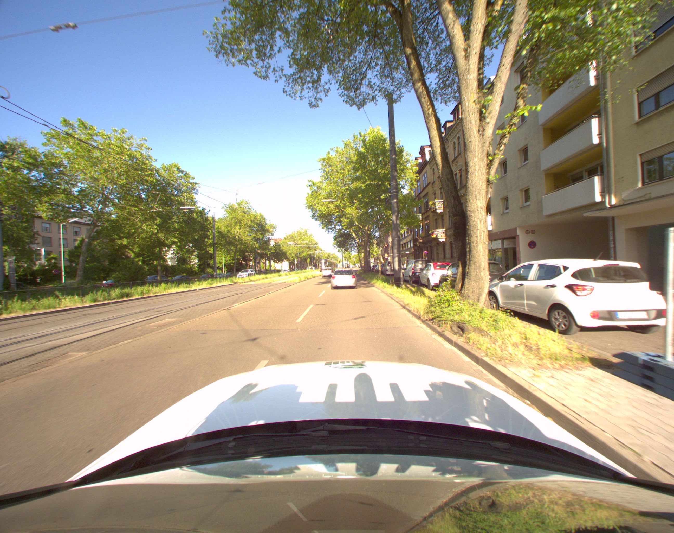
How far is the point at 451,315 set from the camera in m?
5.59

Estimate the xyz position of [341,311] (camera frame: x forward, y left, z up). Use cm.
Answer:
(859, 2, -158)

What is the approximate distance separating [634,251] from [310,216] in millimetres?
29718

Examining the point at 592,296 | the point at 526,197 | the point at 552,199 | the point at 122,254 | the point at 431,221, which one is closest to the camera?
the point at 592,296

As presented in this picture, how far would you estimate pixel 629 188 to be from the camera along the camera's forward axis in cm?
1107

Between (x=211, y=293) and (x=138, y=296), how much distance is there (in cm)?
380

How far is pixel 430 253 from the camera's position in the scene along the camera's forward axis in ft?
131

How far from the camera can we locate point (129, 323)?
24.9ft

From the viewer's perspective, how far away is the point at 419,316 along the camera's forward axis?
7.15 meters

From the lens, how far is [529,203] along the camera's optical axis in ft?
57.3

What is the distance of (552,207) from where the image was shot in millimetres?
14837

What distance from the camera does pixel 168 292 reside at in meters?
17.2

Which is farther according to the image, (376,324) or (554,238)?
(554,238)

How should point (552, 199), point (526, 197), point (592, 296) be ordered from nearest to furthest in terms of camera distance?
1. point (592, 296)
2. point (552, 199)
3. point (526, 197)

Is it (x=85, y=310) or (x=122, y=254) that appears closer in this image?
(x=85, y=310)

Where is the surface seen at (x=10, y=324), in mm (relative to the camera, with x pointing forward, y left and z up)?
(8265, 10849, -1937)

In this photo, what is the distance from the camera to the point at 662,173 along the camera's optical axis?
994 centimetres

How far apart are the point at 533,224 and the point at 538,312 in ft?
52.7

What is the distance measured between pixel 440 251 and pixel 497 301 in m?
29.3

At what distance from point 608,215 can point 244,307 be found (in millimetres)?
16777

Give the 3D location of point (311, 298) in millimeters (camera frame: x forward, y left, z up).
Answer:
(12193, 1449, -1621)

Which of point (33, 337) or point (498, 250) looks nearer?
point (33, 337)

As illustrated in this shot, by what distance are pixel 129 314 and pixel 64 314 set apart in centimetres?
322
